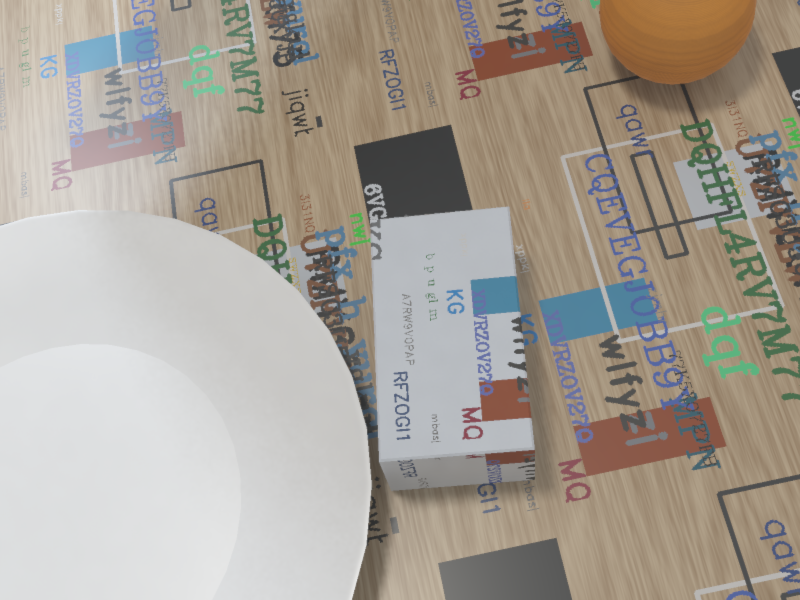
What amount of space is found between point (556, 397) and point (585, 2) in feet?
0.667

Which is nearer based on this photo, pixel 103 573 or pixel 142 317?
pixel 103 573

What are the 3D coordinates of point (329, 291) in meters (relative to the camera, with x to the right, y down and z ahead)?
(-0.030, -0.004, 0.473)

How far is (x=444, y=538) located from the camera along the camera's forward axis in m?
0.420

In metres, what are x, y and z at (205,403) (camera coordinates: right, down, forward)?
(-0.080, 0.043, 0.451)

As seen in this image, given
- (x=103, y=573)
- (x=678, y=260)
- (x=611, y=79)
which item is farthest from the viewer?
(x=611, y=79)

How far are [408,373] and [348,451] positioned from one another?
38mm

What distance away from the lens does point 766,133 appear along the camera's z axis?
1.584 ft

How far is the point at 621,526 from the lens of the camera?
414 millimetres

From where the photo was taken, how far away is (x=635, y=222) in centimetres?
47.1

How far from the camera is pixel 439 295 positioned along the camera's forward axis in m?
0.423

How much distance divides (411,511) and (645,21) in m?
0.223

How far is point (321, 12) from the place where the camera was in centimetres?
54.2

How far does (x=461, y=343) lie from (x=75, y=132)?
23.3 centimetres

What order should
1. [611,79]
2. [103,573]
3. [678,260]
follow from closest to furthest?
[103,573]
[678,260]
[611,79]

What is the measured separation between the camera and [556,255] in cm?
46.8

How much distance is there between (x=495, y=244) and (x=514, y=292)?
0.88 inches

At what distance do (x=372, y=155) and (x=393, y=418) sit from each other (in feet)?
0.484

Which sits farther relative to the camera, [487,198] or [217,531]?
[487,198]

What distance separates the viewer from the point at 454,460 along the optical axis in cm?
39.9

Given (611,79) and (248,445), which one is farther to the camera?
(611,79)

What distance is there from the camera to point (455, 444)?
0.396 m

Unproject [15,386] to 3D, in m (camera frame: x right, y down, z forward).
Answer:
(-0.163, 0.037, 0.465)
